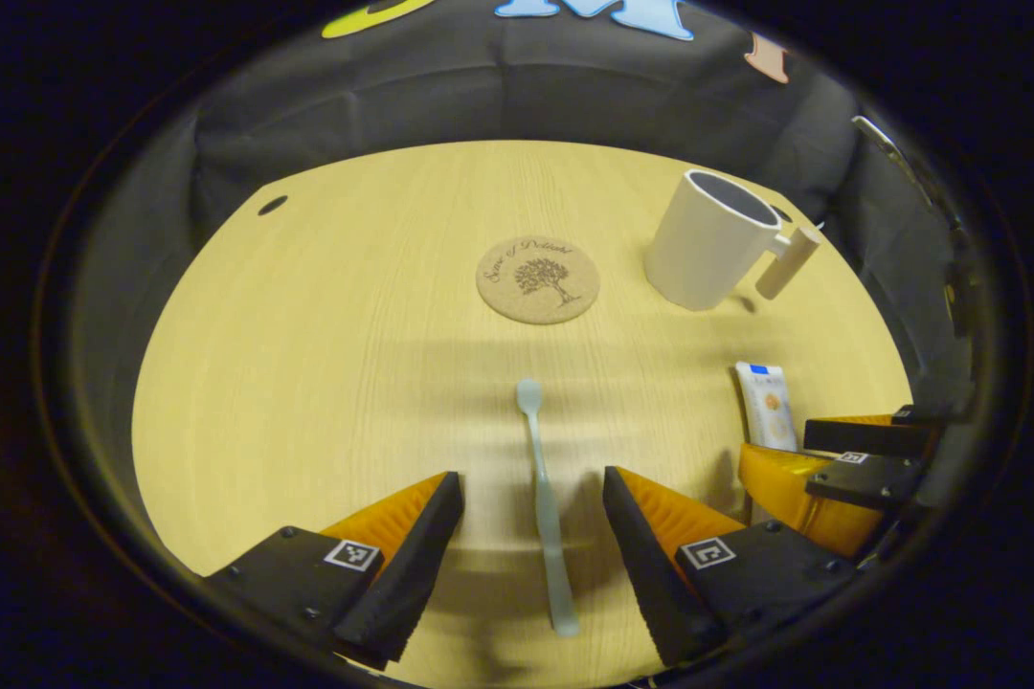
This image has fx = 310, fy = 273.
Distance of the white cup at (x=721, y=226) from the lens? About 15.4 cm.
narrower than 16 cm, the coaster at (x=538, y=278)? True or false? true
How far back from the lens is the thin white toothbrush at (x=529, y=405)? It's roughly 18.0 cm from the lens.
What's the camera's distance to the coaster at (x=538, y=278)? Roughly 23.2 cm.
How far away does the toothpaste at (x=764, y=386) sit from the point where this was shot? It's roughly 17.6 cm from the lens.
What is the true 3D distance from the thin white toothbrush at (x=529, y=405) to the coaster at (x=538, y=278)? About 11.3 cm apart.
